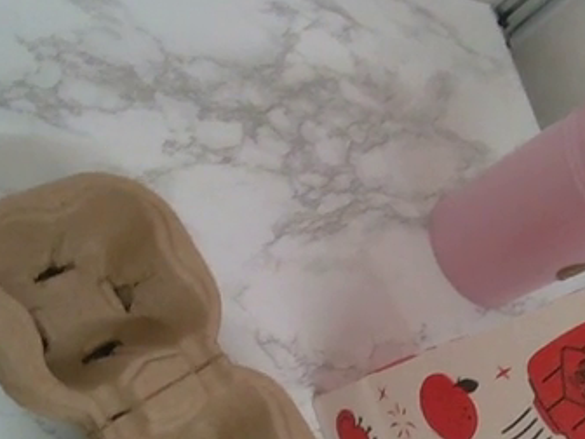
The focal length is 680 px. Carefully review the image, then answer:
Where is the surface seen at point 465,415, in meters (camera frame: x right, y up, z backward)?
(0.086, -0.097, -0.324)

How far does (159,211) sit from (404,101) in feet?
1.06

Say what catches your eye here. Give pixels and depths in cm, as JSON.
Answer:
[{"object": "pink cup", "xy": [523, 220], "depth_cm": 47.9}]

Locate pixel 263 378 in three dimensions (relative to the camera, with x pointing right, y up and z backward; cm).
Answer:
(-1.4, -8.0, -33.7)

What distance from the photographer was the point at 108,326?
34.9 cm

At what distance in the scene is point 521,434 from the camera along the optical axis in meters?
0.30

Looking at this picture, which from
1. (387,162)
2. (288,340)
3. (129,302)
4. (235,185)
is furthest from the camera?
(387,162)

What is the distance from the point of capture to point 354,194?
20.62 inches

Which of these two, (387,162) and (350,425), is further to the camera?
(387,162)

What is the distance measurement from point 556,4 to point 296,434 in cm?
64.6

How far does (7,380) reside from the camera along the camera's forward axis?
286 mm

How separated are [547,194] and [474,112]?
221 mm

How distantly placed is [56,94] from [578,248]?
0.35 metres

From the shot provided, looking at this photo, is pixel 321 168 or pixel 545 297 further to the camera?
pixel 545 297

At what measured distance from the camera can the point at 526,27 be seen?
81.3 cm

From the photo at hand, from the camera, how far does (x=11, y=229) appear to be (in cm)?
30.8

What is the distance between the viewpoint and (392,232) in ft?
1.73

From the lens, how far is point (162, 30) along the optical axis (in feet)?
1.62
